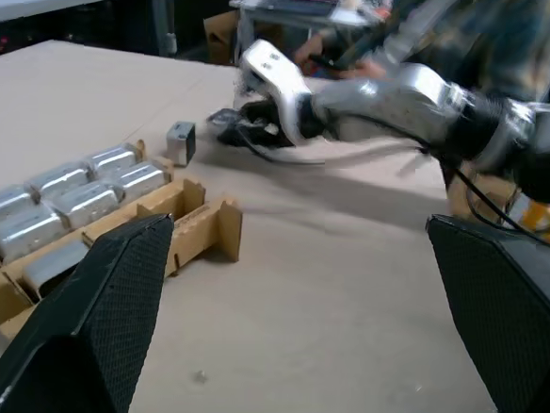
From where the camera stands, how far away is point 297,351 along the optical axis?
24.9cm

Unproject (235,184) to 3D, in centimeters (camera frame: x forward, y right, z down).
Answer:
(39.8, -4.2, -2.3)

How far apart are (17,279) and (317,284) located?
0.683 ft

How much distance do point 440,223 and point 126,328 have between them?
7.7cm

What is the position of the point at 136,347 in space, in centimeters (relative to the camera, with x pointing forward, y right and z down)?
(7.5, -2.8, 2.9)

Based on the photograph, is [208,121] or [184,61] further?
[184,61]

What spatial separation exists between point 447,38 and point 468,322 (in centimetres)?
89.0

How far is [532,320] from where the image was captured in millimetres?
64

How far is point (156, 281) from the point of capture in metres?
0.089

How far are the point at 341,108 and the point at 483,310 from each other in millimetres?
292

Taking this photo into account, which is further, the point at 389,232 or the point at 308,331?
the point at 389,232

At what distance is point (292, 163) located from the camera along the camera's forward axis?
1.438 ft

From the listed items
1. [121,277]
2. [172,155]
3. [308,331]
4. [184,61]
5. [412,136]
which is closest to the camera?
[121,277]

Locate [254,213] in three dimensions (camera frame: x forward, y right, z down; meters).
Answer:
(0.362, -0.020, 0.007)

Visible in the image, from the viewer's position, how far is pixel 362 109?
335 millimetres

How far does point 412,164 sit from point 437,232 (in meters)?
0.390

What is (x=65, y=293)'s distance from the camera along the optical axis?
62 millimetres

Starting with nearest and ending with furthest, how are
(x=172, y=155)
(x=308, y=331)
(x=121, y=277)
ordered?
(x=121, y=277)
(x=308, y=331)
(x=172, y=155)

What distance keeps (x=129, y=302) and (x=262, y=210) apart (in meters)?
0.295

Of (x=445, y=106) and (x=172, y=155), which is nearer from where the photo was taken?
(x=445, y=106)

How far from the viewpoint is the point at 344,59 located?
3.110 ft

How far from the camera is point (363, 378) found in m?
0.237

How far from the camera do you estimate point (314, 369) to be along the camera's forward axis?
0.786 feet
